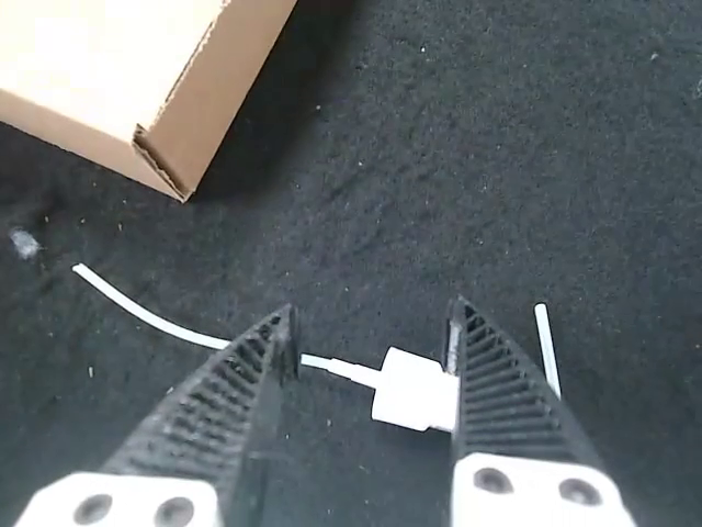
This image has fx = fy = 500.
The actual distance between the spot at pixel (x=20, y=161) and the spot at pixel (x=407, y=469) is close to 180 millimeters.
The actual distance between the spot at pixel (x=675, y=278) and the spot at pixel (x=679, y=48) is close to 94 millimeters.
From the lens, the spot at pixel (x=675, y=278) is about 180 millimeters away.
The image puts the spot at pixel (x=339, y=291) at a depth of 178 millimeters.
